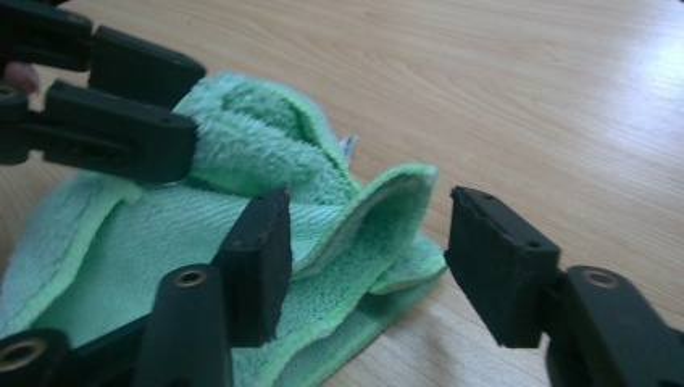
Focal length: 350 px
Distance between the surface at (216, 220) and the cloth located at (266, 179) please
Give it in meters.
Approx. 0.021 m
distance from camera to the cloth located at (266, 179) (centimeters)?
Approx. 12.1 cm
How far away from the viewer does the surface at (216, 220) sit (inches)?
Approx. 4.4 in
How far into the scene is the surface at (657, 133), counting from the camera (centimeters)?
Approx. 18.2 cm
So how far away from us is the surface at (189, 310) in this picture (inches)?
Approx. 2.3 in
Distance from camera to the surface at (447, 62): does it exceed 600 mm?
No
